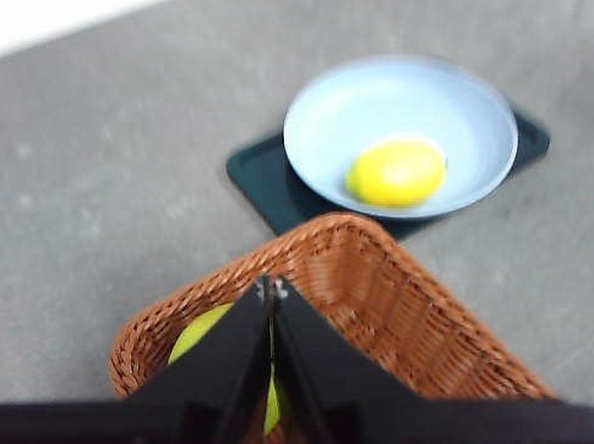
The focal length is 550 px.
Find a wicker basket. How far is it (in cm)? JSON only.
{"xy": [344, 263], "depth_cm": 40.0}
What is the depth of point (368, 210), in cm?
45.9
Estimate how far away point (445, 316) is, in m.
0.341
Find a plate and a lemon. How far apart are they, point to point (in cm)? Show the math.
Plate: pixel (361, 102), depth ≈ 58.0 cm
Lemon: pixel (402, 169), depth ≈ 44.8 cm
Difference across the image ≈ 7.4 cm
Depth difference = 58.0 - 44.8 = 13.2 cm
Distance = √(difference across the image² + depth difference²) = √(7.4² + 13.2²) = 15.1 cm
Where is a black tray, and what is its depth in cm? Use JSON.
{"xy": [260, 171], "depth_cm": 52.2}
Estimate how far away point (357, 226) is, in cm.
38.7
